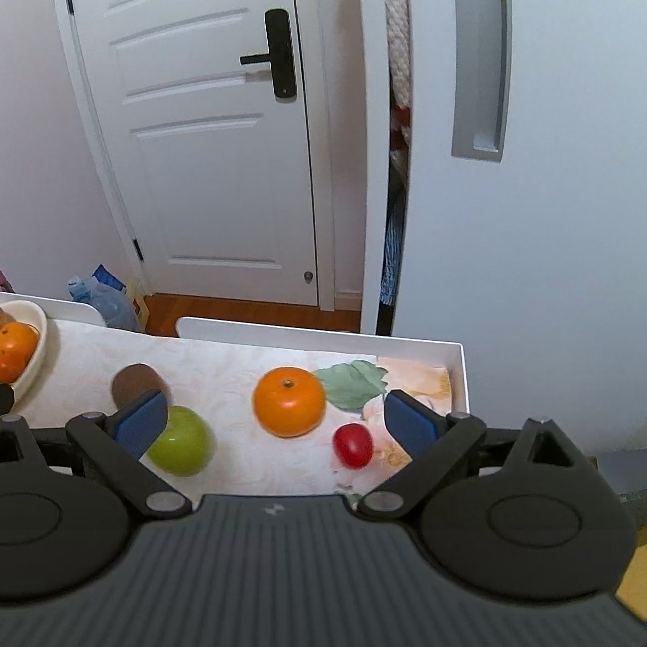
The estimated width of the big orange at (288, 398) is 0.06 metres.
